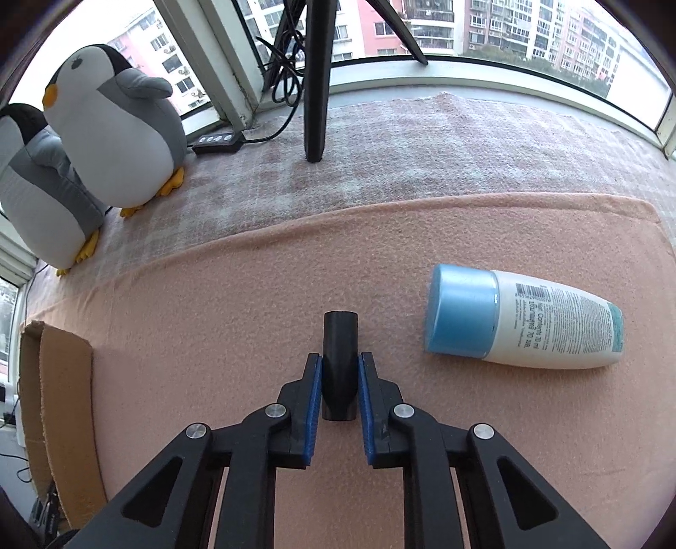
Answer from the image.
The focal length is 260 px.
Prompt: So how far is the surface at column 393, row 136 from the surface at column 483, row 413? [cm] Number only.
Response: 21.2

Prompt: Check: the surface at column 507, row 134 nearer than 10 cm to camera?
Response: No.

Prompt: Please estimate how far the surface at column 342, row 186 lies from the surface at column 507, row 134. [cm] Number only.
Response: 17.2

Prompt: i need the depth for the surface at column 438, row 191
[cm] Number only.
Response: 16.2

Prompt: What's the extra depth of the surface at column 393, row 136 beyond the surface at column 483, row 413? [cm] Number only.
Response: 7.7

